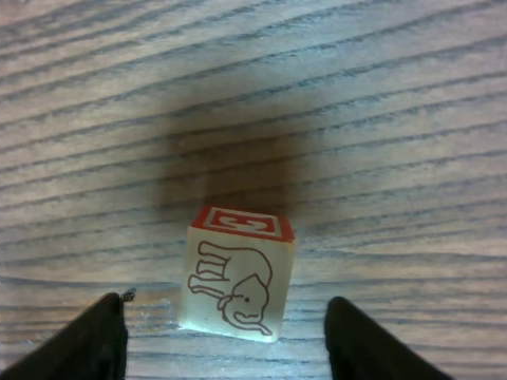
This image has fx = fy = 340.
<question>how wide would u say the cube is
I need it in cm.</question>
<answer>Maybe 2.9 centimeters.</answer>
